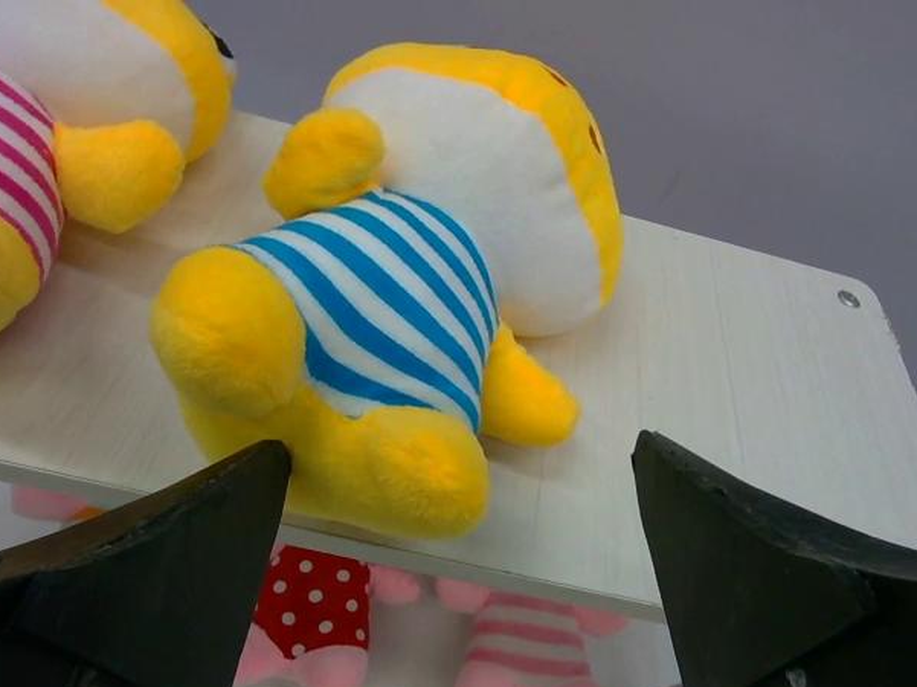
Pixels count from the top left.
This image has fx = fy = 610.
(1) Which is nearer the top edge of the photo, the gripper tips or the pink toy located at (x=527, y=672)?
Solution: The gripper tips are closer to the top edge than the pink toy located at (x=527, y=672).
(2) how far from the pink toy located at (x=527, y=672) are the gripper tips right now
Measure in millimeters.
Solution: Something like 286 mm.
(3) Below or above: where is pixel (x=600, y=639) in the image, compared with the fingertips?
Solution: In the image, pixel (x=600, y=639) is below the fingertips.
